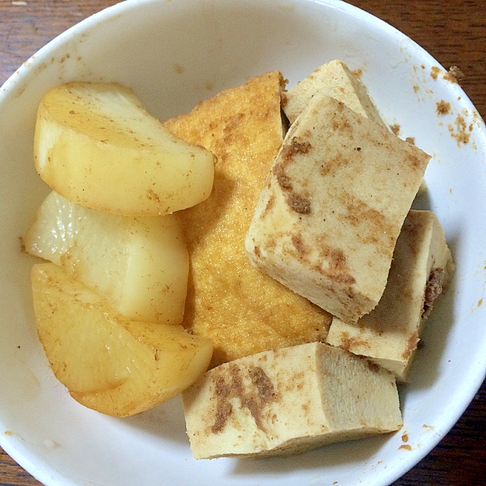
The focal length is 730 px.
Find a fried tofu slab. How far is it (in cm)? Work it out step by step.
Pixel: (226, 226)
Edge pixels: (231, 88), (245, 355)
Size in the image = sqrt((245 - 231)^2 + (355 - 88)^2) = 267 px
Physical size: about 7.2 cm
Distance = focal length * physical size / size in the image = 730 * 7.2 / 267 = 19.7 cm
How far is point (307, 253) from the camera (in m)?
0.170
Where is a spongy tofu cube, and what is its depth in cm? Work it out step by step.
Pixel: (334, 208)
Edge pixels: (316, 303), (354, 112)
Size in the image = sqrt((354 - 316)^2 + (303 - 112)^2) = 195 px
Physical size: about 4.7 cm
Distance = focal length * physical size / size in the image = 730 * 4.7 / 195 = 17.6 cm
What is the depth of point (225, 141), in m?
0.203
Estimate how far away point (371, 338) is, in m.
0.180
